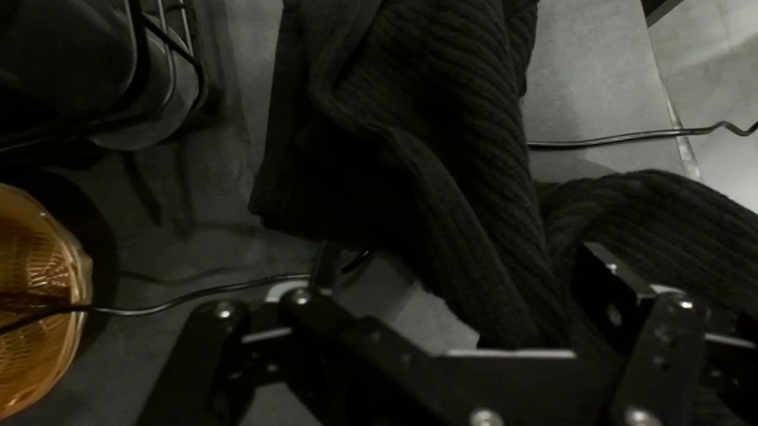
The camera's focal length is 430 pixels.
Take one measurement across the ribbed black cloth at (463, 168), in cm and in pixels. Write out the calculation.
Real size ≈ 26.0 cm
Opposite edges: (265, 149), (720, 193)
Size in pixels = sqrt((720 - 265)^2 + (193 - 149)^2) = 457 px
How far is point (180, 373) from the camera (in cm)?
8.6
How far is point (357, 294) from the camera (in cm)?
30.5
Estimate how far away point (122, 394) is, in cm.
32.8
